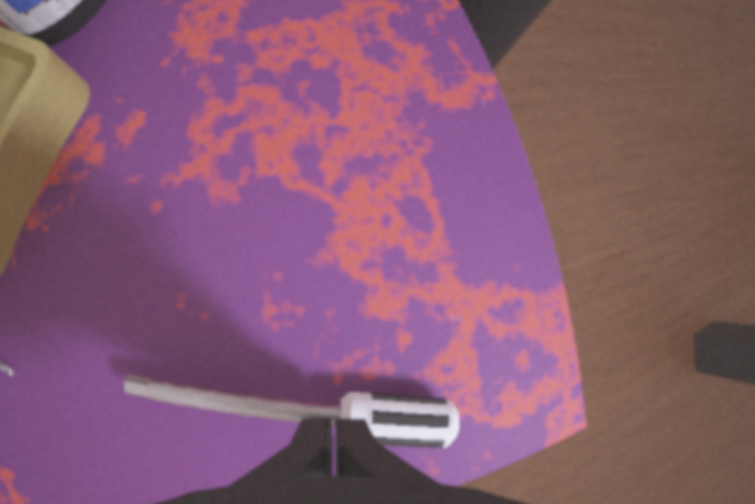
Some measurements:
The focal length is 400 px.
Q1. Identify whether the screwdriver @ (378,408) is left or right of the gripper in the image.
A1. right

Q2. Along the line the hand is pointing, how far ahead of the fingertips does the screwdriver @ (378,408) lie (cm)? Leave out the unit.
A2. 0.7

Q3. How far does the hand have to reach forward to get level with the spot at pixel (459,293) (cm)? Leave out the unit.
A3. 2.6

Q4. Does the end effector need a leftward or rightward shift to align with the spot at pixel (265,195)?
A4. left

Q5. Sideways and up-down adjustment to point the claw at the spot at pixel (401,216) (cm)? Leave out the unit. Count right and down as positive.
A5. (+2.5, -7.3)

